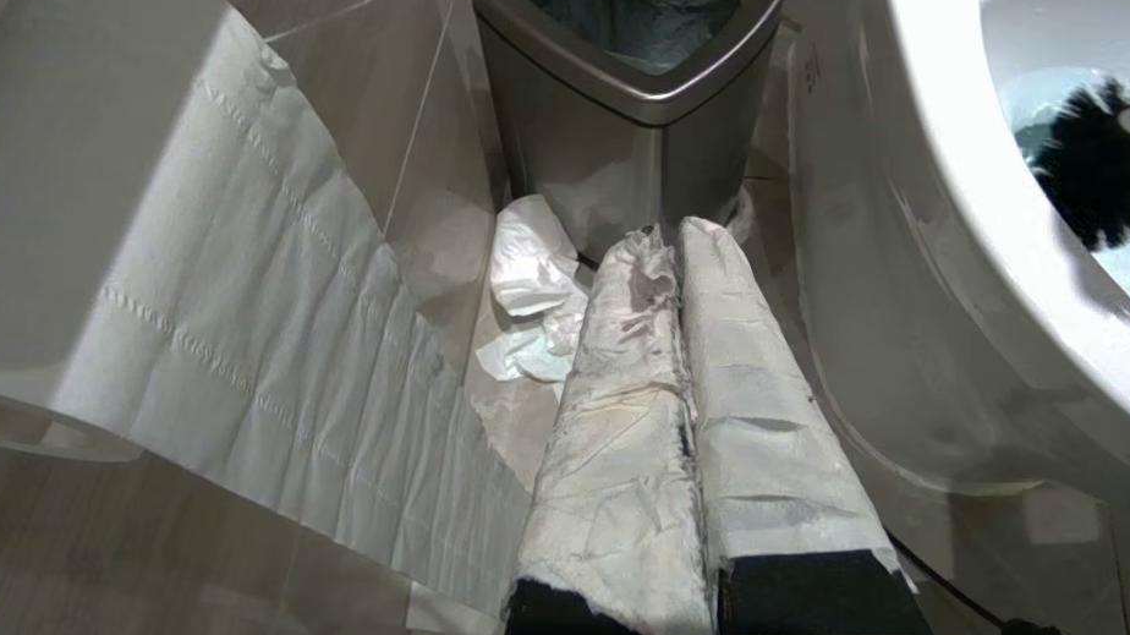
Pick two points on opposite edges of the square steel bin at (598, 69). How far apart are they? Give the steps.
Actual size ~ 24.8 cm
Opposite edges: (493, 91), (777, 32)
Apparent size = sqrt((777 - 493)**2 + (91 - 32)**2) = 290 px
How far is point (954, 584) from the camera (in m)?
0.759
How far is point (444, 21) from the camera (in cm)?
65.4
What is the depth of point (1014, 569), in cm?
76.6
